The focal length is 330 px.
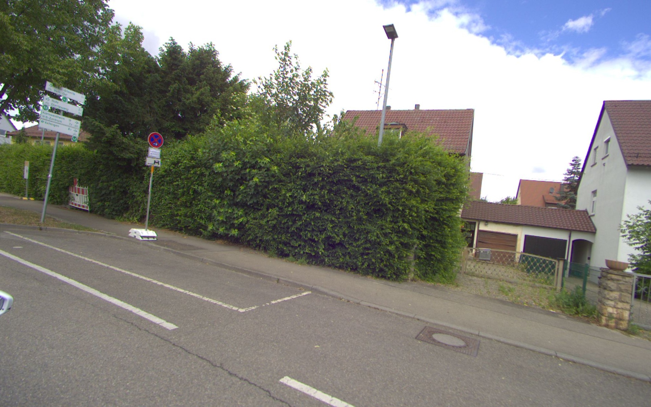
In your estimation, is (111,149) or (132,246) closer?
(132,246)

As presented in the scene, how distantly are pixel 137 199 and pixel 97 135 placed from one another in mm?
2501

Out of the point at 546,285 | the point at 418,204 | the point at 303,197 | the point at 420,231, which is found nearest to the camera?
the point at 418,204

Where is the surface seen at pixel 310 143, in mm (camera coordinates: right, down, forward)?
(-433, -1775, 8969)

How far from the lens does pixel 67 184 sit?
580 inches

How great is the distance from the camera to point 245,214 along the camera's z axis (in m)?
10.0

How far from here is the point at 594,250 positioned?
20.8 meters

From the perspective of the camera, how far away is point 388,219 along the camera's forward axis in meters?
8.05

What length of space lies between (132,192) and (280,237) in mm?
7203

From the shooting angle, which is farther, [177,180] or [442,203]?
[177,180]

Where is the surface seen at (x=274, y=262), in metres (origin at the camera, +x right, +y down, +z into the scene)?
(-1.34, 1.23, 8.59)

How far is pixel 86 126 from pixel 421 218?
479 inches

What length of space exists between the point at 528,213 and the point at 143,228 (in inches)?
947

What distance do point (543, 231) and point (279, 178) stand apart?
20.6 m

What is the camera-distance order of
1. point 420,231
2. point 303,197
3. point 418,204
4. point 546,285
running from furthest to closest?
point 546,285 > point 420,231 > point 303,197 > point 418,204

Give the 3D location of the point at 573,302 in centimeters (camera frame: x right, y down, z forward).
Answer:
(537, 188, 728)

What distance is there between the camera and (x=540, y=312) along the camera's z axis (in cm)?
688

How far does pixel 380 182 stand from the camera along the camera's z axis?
26.5ft

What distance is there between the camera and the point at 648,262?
13812 millimetres

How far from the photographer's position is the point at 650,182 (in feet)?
55.7

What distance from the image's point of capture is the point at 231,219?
1007 cm

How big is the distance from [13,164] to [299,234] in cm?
1812

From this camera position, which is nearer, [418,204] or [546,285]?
[418,204]
